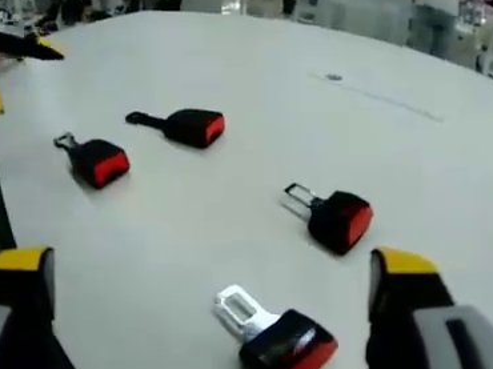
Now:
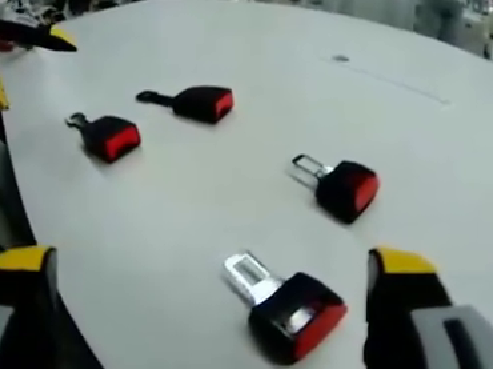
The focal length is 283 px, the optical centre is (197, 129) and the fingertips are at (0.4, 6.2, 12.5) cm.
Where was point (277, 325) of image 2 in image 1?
[267, 360]
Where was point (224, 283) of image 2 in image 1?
[215, 317]
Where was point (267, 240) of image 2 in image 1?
[259, 274]
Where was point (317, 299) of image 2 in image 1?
[308, 335]
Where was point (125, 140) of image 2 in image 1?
[114, 166]
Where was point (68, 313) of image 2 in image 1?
[58, 344]
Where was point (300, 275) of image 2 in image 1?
[291, 311]
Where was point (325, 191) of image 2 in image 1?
[318, 222]
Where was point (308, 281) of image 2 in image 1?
[299, 318]
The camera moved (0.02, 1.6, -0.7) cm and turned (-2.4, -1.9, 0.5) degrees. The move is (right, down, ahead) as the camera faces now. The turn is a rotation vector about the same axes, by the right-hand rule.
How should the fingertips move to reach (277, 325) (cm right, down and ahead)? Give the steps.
Match in image 1: (267, 360)
Lens distortion: too large to triangulate
Depth: about 12.4 cm
Right of the camera: about 4.4 cm
Down from the camera: about 10.8 cm
From the fingertips = (right, down, depth) - fingertips = (4.4, 10.8, 12.4) - (0.4, 6.2, 12.5) = (4.0, 4.6, -0.1) cm
Between the fingers? no
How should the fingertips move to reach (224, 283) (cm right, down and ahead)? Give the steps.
Match in image 1: (215, 317)
Lens distortion: too large to triangulate
Depth: about 17.8 cm
Right of the camera: about 1.9 cm
Down from the camera: about 10.8 cm
From the fingertips = (right, down, depth) - fingertips = (1.9, 10.8, 17.8) - (0.4, 6.2, 12.5) = (1.5, 4.6, 5.3) cm
Between the fingers? no
